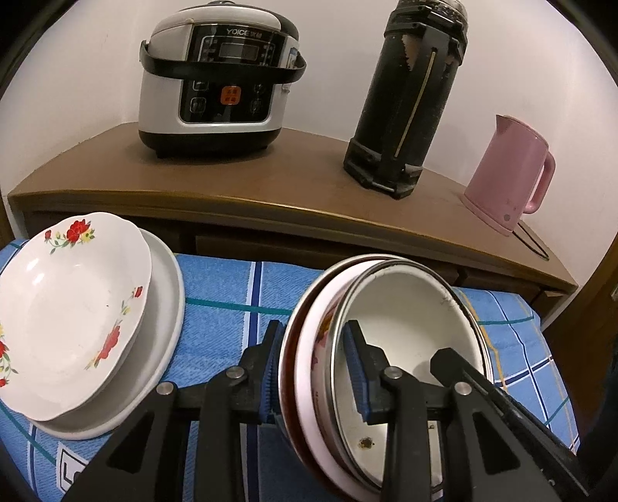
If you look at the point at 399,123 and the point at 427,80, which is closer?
the point at 427,80

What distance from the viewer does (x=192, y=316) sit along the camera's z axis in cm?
14.8

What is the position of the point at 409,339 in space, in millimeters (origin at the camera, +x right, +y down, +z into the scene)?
(60, 45, 131)

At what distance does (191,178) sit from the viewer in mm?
203

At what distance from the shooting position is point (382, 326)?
130mm

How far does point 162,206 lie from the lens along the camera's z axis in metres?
0.180

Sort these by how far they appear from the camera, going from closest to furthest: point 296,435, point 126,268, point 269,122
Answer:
point 296,435 → point 126,268 → point 269,122

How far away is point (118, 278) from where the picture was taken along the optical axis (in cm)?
12.8

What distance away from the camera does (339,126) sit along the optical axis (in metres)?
0.496

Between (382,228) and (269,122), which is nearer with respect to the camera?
(382,228)

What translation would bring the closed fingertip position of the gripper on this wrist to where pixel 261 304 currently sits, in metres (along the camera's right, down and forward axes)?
(-0.036, -0.006, 0.040)

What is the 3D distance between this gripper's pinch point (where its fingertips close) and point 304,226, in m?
0.108

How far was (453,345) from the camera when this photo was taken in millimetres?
118

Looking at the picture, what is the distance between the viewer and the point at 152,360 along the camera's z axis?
0.111 m

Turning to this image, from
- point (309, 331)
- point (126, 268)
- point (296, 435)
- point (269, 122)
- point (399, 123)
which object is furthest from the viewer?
point (269, 122)

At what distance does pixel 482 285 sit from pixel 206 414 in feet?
1.253

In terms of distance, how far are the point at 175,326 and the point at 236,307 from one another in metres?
0.047

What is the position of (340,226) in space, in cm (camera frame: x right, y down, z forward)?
(2.7, -3.6, 21.6)

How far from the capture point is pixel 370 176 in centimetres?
28.1

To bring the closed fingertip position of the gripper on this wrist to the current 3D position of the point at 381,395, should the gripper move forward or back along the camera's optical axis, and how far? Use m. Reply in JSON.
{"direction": "back", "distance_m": 0.063}

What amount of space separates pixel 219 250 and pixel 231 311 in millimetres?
84

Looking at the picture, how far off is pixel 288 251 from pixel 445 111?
0.592 meters

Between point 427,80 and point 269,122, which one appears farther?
point 269,122

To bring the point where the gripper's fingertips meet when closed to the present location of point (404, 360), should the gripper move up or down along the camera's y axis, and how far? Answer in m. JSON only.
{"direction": "down", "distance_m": 0.024}

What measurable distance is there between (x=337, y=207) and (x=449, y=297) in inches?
5.48

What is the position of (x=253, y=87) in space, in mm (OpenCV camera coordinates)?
(-62, -192, 196)

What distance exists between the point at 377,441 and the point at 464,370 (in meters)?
0.058
